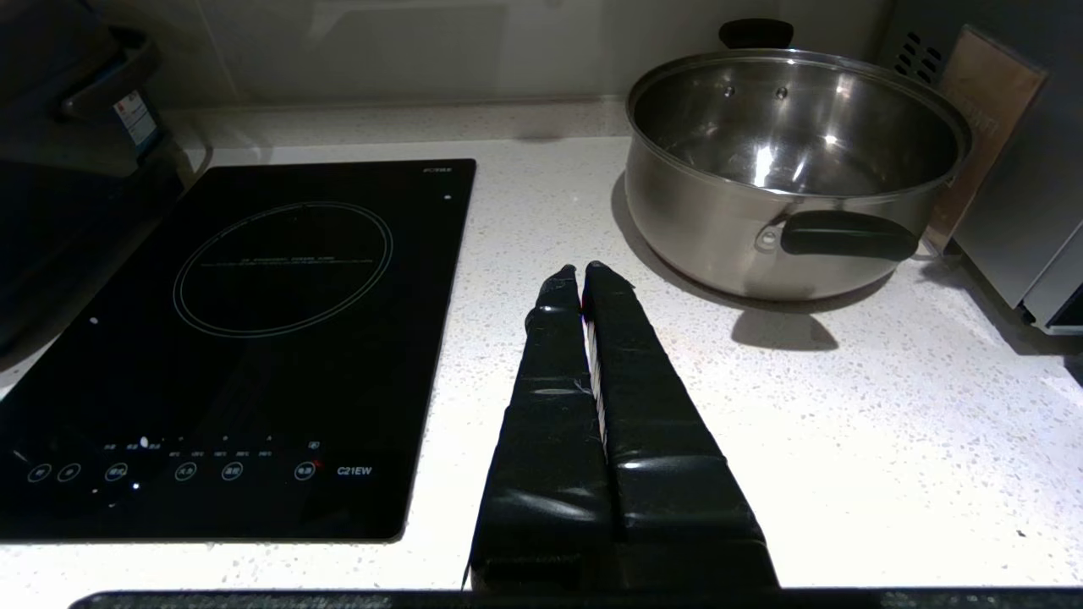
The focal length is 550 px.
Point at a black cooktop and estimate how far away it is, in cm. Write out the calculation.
Location: (246, 338)
Endpoints: (46, 351), (440, 351)
Apparent size = 440 - 46 = 394 px
Actual size ≈ 28.5 cm
Distance from the camera = focal length · actual size / apparent size = 550 · 28.5 / 394 = 39.8 cm
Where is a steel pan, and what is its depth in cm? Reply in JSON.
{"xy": [795, 161], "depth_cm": 43.9}
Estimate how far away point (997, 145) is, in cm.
35.2
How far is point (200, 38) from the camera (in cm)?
57.0
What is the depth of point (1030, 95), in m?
0.326
